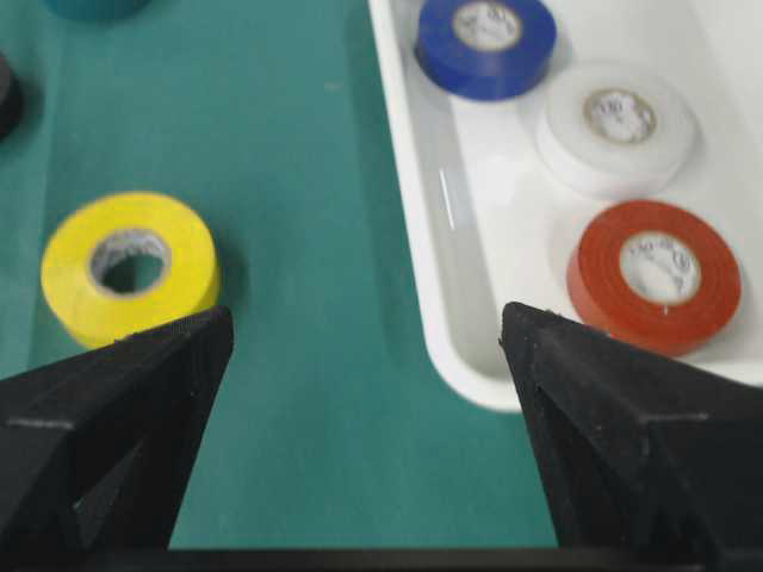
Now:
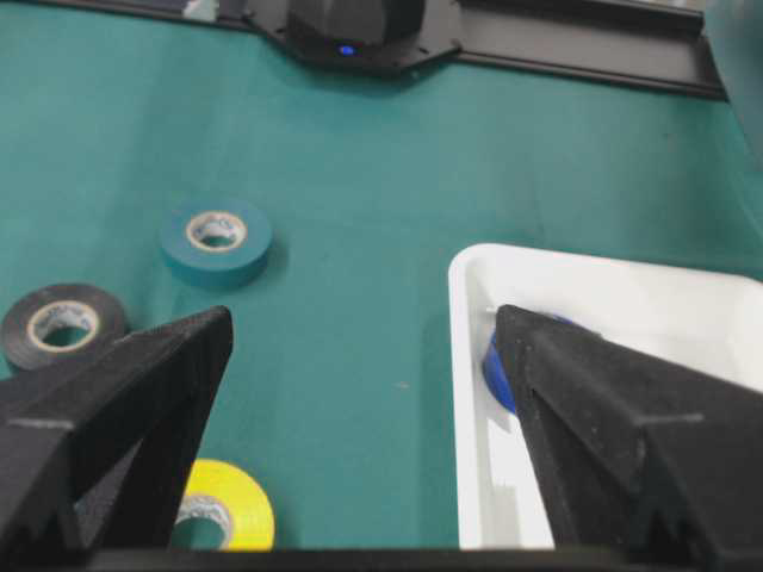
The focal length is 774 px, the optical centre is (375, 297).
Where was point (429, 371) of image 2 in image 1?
[359, 69]
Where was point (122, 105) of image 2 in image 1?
out of view
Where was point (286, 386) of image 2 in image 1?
[206, 111]
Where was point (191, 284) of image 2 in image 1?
[78, 20]
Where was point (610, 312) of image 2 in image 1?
out of view
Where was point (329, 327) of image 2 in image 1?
[242, 41]
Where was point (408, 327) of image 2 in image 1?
[329, 27]
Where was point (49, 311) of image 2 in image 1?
out of view
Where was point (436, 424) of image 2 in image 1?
[374, 123]
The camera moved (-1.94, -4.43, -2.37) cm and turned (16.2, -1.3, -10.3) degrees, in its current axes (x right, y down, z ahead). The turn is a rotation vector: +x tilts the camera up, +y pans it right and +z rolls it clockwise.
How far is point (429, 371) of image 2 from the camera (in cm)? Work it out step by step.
In image 1: (359, 69)
Lens distortion: small
Without the rotation = (359, 69) rotated by (-16.2, 1.3, 10.3) degrees = (397, 295)
Shift in y = 295 − 371 = -76 px
Pixels from centre = 295 − 297 = -2 px
Depth = (focal length × move down − pixels from centre × move ahead) ÷ shift = (774 × (-4.43) − (-2) × (-2.37)) ÷ (-76) = (-3428.82 − 4.74) ÷ (-76) = -3433.56 ÷ (-76) = 45.2 cm
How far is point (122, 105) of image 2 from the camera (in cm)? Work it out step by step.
In image 1: out of view, so can't triangulate
Depth by eye ≈ 59.6 cm
